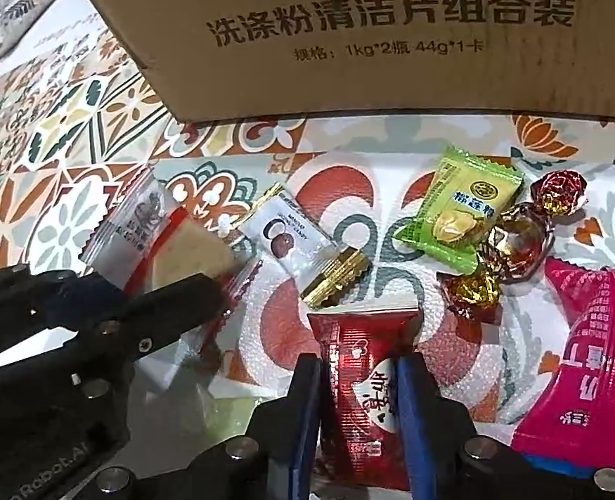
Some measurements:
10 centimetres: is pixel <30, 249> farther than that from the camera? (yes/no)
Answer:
Yes
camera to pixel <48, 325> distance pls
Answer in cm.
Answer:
In this image, the depth of pixel <48, 325> is roughly 13.6 centimetres.
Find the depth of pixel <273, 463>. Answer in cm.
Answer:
In camera coordinates, pixel <273, 463> has a depth of 7.5 centimetres.
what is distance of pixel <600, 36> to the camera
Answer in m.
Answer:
Pixel <600, 36> has a depth from the camera of 0.108 metres.
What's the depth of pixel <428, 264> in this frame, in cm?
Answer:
In this image, the depth of pixel <428, 264> is roughly 14.4 centimetres.
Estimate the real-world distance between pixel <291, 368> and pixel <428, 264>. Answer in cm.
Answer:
The vector from pixel <291, 368> to pixel <428, 264> has a length of 5.9 centimetres.
